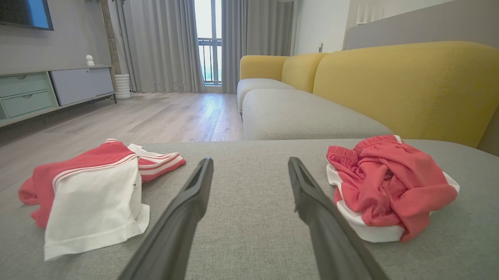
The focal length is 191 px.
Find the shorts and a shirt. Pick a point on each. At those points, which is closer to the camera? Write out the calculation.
Shorts: pixel (390, 182), depth ≈ 24.0 cm
Shirt: pixel (94, 190), depth ≈ 21.7 cm
Comparison: 21.7 < 24.0
Closer: shirt
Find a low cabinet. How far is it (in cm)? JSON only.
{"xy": [50, 85], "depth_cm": 160.3}
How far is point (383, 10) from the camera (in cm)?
155.7
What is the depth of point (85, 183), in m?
0.215
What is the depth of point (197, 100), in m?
2.961
